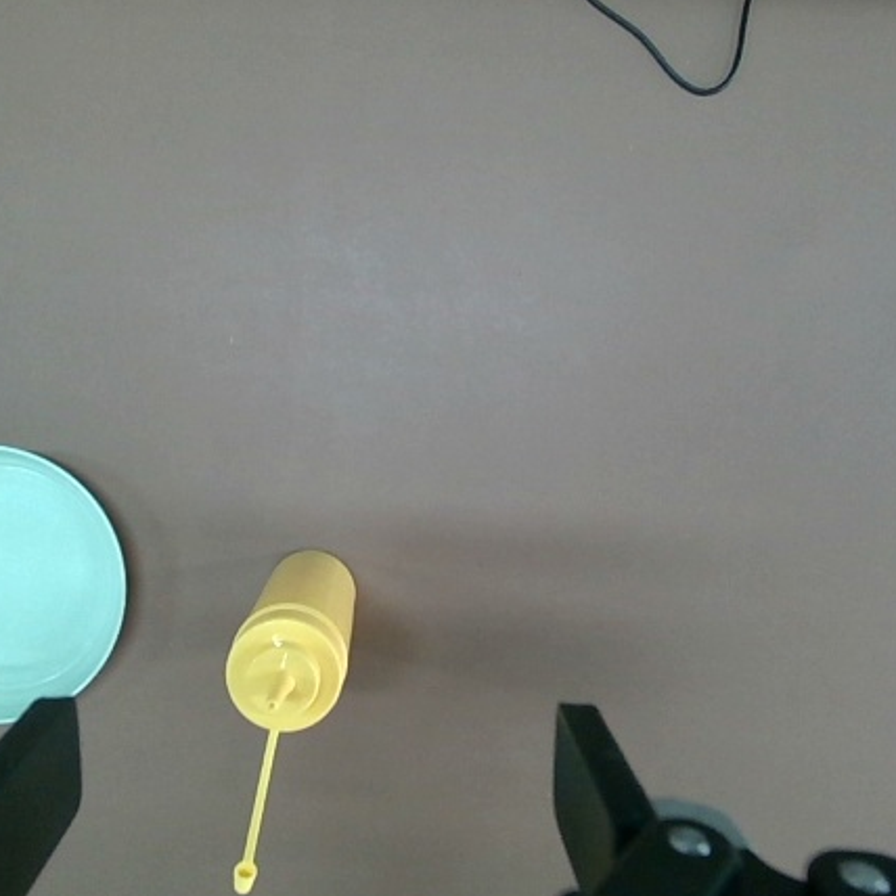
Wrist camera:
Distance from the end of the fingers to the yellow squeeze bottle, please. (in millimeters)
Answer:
254 millimeters
